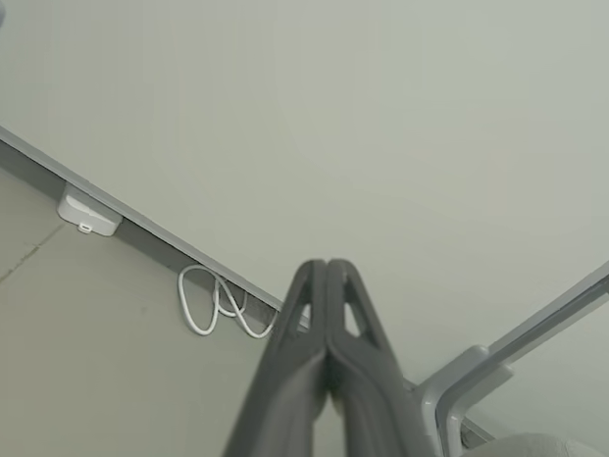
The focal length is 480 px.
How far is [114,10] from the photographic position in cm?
63.7

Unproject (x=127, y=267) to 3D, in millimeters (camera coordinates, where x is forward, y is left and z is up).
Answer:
(805, 286, -64)

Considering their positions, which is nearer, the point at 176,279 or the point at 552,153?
the point at 552,153

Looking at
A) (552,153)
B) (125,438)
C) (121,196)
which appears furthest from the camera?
(121,196)

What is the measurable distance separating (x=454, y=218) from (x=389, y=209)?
0.11 m

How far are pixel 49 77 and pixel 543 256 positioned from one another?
80.6cm

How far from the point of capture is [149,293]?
0.79m

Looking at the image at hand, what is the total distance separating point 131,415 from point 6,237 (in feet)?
1.01

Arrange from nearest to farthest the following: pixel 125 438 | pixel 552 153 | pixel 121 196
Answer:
1. pixel 125 438
2. pixel 552 153
3. pixel 121 196

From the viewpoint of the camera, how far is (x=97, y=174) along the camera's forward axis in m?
0.76

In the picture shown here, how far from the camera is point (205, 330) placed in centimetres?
81.2

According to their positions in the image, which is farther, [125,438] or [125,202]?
[125,202]

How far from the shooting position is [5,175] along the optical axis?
0.78 meters

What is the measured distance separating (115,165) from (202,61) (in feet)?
0.71

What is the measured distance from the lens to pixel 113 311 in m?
0.72

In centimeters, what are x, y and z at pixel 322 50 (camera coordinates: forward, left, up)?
(64.1, -2.5, 23.7)

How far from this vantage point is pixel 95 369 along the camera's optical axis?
64.1cm

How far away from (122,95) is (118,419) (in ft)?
1.43

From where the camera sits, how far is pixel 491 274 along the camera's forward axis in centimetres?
80.4

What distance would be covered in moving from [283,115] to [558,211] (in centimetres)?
45.6

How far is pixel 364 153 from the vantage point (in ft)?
2.33

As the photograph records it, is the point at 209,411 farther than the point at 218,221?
No

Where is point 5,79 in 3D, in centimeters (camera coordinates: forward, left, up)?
(69.5, 41.7, 20.9)
